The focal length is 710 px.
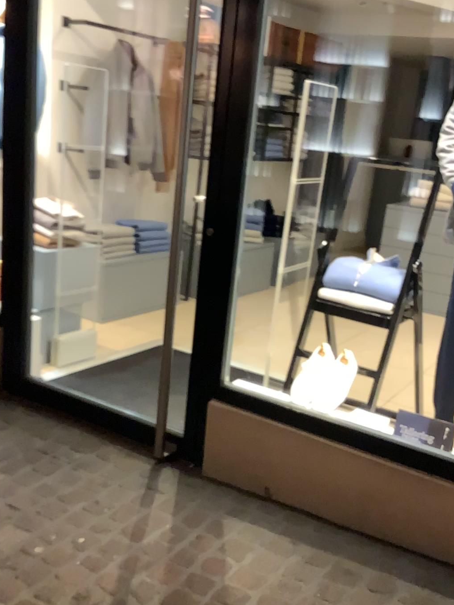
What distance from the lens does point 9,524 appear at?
2401mm

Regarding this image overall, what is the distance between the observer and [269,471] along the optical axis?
2617 millimetres

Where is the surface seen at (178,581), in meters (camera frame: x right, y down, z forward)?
(-0.14, 0.84, 2.15)

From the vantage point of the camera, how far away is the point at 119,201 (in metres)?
4.82

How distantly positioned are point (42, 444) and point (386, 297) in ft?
5.01

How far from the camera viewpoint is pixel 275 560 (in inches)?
89.0

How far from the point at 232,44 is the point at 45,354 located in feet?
7.49

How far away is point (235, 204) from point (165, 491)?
3.57ft

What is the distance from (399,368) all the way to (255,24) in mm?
2709

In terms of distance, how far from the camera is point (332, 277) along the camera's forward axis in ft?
9.67

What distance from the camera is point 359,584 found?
7.11ft

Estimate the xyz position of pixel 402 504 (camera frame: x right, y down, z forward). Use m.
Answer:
(0.59, 0.67, 2.36)

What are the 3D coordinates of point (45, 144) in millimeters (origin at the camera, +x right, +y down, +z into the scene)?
(-1104, -962, 4382)

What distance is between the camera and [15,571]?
217 centimetres

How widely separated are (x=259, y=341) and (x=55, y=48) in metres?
2.23

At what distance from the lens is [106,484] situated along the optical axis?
2.68 meters

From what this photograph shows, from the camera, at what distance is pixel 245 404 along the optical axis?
271 cm
